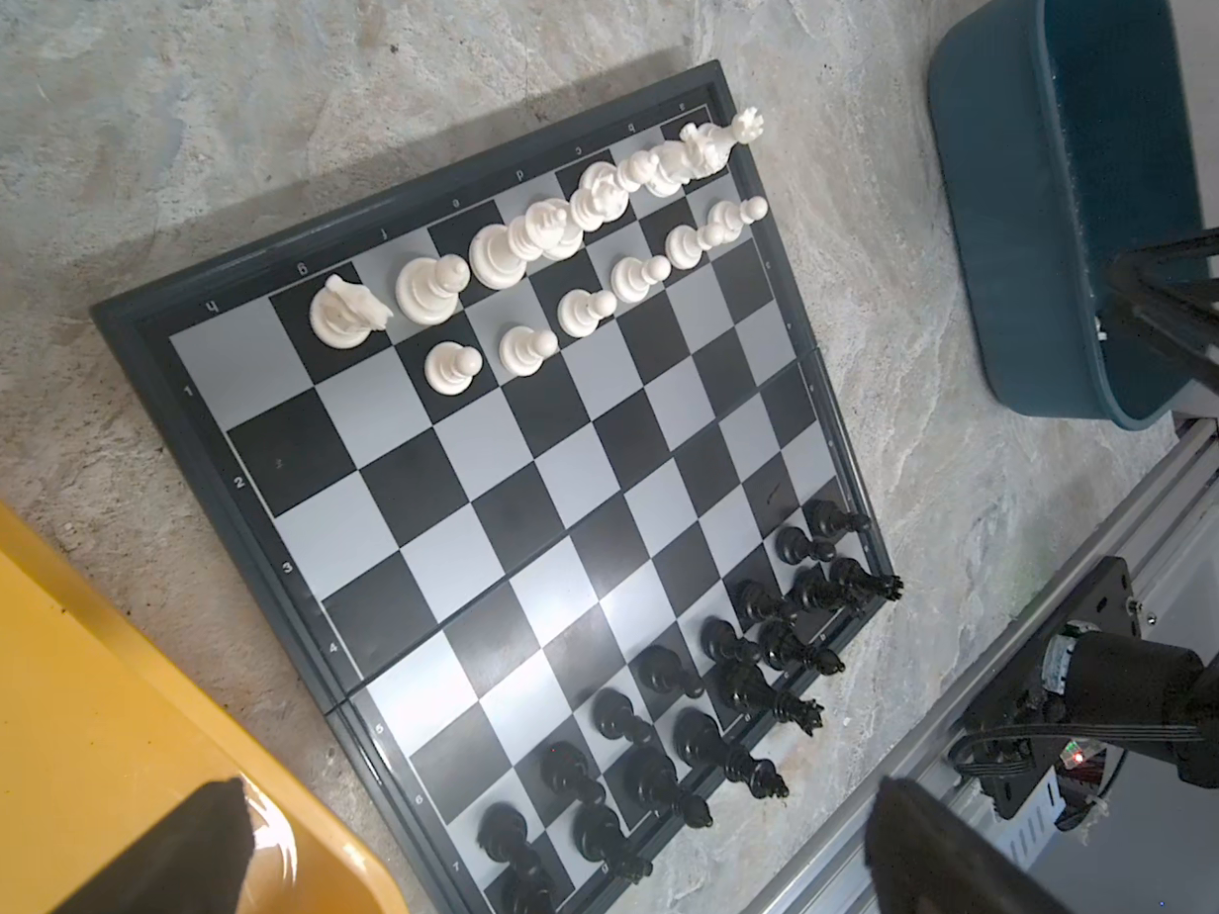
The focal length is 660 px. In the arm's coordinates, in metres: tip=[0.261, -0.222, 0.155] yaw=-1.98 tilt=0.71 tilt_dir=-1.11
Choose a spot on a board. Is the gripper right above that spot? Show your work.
Board: pixel (515, 522)
Going straight down, the gripper lands at: (348, 634)
Gap right in the image: about 0.056 m
Gap up in the image: about 0.030 m
Image right, in the arm's axes = (cos(yaw), sin(yaw)) = (cos(-1.98), sin(-1.98)) = (-0.398, -0.917)
Image up, in the arm's axes = (-sin(yaw), cos(yaw)) = (0.917, -0.398)
Move = gap right * image right + gap up * image up = 0.056 * (-0.398, -0.917) + 0.030 * (0.917, -0.398) = (0.005, -0.063) m
New position = tip + move = (0.261, -0.222) + (0.005, -0.063) = (0.266, -0.285) m
Length of the move = sqrt(0.005^2 + (-0.063)^2) = 0.063 m
Lined up (within 0.02 m)? 0.063 >= 0.02, so no
